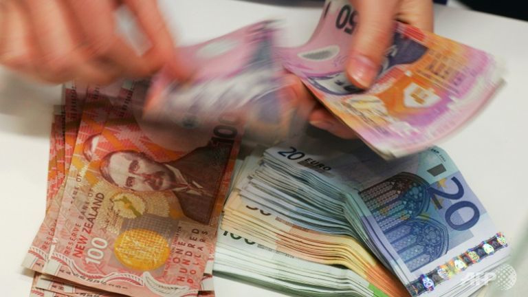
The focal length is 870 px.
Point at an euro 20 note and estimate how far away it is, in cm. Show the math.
Position in the image: (425, 221)
Edges: (359, 154), (485, 272)
Size in pixels = √((485 - 359)² + (272 - 154)²) = 173 px
Real size ≈ 8.9 cm
Distance from the camera = focal length × real size / size in pixels = 870 × 8.9 / 173 = 44.8 cm
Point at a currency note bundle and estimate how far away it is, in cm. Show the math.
Position in the image: (130, 200)
Edges: (110, 295), (147, 84)
Size in pixels = √((147 - 110)² + (295 - 84)²) = 214 px
Real size ≈ 11.0 cm
Distance from the camera = focal length × real size / size in pixels = 870 × 11.0 / 214 = 44.7 cm
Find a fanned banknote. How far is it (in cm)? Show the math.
Position in the image: (229, 86)
Edges: (148, 91), (282, 83)
Size in pixels = √((282 - 148)² + (91 - 83)²) = 134 px
Real size ≈ 6.8 cm
Distance from the camera = focal length × real size / size in pixels = 870 × 6.8 / 134 = 44.1 cm
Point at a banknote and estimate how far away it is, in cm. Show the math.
Position in the image: (71, 191)
Edges: (32, 268), (98, 88)
Size in pixels = √((98 - 32)² + (268 - 88)²) = 192 px
Real size ≈ 9.7 cm
Distance from the camera = focal length × real size / size in pixels = 870 × 9.7 / 192 = 44.0 cm
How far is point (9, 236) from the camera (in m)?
0.432
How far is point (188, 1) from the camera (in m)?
0.560
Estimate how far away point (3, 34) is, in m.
0.442
